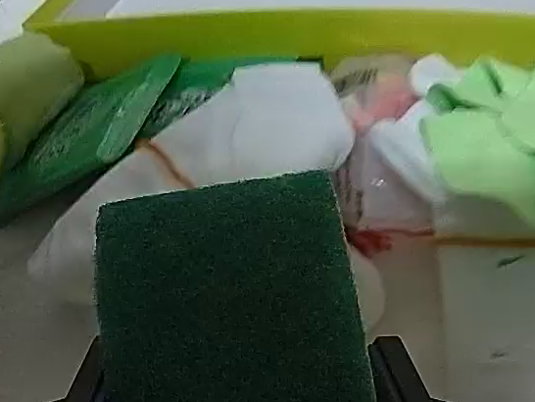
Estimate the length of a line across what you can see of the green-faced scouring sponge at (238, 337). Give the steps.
Physical span ≈ 4.3 cm
Edge pixels: (103, 356), (361, 321)
Apparent span = sqrt((361 - 103)^2 + (356 - 321)^2) = 260 px
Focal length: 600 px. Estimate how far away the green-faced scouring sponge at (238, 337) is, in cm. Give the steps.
Distance = focal length * physical span / apparent span = 600 * 4.3 / 260 = 9.9 cm
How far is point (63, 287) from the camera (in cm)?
16.1
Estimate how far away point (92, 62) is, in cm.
26.7
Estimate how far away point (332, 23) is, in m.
0.210
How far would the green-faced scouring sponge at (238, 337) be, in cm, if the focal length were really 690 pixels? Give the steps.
Distance = focal length * physical span / apparent span = 690 * 4.3 / 260 = 11.4 cm
